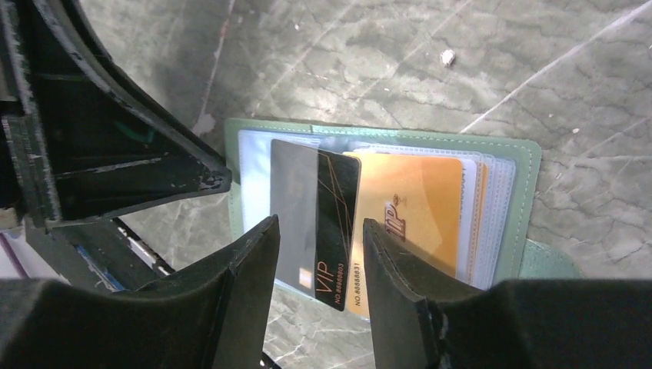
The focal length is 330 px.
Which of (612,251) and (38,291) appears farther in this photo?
(612,251)

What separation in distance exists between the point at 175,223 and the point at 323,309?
0.129 metres

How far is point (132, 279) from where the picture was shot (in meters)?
0.296

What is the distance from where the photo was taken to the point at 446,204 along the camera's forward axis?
14.7 centimetres

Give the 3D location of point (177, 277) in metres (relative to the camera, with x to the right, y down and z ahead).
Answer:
(-0.038, 0.023, 0.081)

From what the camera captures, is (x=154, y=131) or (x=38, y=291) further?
(x=154, y=131)

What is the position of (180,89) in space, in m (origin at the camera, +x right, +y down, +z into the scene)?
(-0.097, -0.060, 0.212)

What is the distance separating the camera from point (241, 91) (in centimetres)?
19.0

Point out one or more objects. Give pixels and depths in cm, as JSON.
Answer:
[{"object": "black VIP credit card", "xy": [327, 207], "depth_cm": 16.8}, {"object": "gold card", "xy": [415, 207], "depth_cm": 14.9}, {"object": "card holder", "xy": [524, 192], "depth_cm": 13.8}]

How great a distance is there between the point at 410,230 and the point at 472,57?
0.077 meters

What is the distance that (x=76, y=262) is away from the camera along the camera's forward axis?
329 millimetres

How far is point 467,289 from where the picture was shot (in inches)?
2.92

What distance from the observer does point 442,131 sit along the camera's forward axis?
0.146 metres

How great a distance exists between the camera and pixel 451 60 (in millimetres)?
137

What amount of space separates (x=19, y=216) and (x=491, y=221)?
193mm

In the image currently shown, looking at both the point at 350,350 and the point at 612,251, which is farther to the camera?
the point at 350,350

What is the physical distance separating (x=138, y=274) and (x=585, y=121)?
328 millimetres

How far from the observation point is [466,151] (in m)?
0.144
